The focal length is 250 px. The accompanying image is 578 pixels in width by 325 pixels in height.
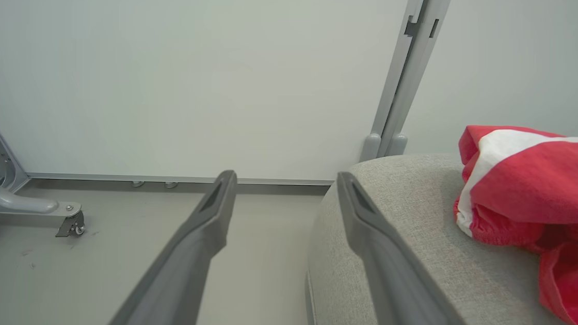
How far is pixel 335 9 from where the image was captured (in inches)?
19.03

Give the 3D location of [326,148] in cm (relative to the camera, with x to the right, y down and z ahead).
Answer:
(9.8, -3.7, 67.4)

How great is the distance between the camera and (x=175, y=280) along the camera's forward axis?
64 mm

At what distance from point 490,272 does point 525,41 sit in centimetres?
57.5

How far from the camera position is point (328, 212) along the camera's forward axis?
1.233 ft

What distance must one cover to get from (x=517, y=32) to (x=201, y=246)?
0.735 metres

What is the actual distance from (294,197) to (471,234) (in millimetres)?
560

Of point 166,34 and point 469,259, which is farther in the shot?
point 166,34

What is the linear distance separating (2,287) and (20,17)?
56.5cm

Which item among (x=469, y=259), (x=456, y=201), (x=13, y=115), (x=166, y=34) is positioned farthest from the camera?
(x=13, y=115)

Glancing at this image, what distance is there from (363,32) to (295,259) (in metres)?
0.523

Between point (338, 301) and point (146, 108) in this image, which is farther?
point (146, 108)

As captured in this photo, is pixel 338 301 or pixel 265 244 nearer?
pixel 338 301

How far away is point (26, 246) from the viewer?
1.871 feet

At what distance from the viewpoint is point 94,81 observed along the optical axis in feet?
1.727

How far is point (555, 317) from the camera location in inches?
7.38

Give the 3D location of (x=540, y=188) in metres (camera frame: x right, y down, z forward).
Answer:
(0.164, 0.017, 0.167)

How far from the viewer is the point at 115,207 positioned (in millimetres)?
692

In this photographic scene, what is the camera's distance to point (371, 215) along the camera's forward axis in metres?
0.085

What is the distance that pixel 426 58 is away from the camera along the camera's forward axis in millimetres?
551

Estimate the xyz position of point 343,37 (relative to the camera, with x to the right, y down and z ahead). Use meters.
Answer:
(0.110, -0.253, 0.515)

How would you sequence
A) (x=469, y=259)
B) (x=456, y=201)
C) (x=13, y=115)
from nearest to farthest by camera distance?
(x=469, y=259), (x=456, y=201), (x=13, y=115)

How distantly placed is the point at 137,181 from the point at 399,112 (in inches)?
30.49
